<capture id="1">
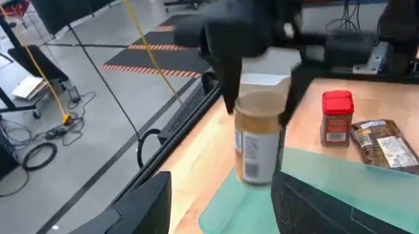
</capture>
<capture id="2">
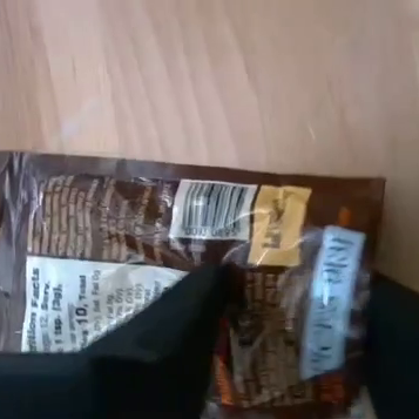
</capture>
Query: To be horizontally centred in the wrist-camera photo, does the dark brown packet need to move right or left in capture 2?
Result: right
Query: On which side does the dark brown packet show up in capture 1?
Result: right
